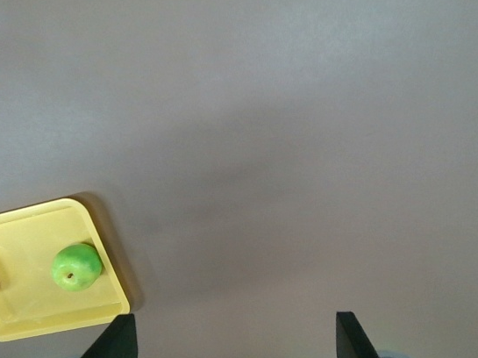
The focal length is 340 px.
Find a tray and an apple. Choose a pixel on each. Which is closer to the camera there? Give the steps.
Tray: at (24, 241), depth ≈ 65.2 cm
Apple: at (77, 266), depth ≈ 58.2 cm
Depths: 58.2 < 65.2
Closer to the camera: apple
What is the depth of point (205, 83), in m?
0.535
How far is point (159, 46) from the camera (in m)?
0.521
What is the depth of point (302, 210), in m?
0.596
